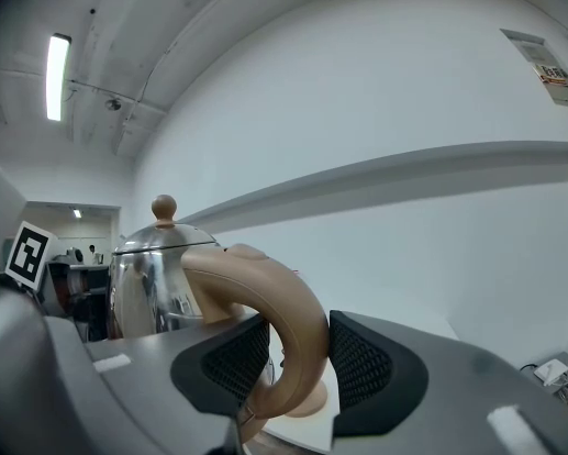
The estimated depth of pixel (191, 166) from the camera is 42.7 inches.
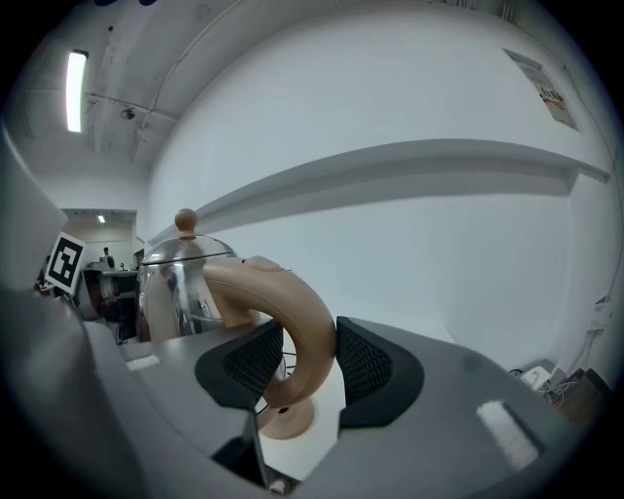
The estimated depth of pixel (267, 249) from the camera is 29.2 inches.
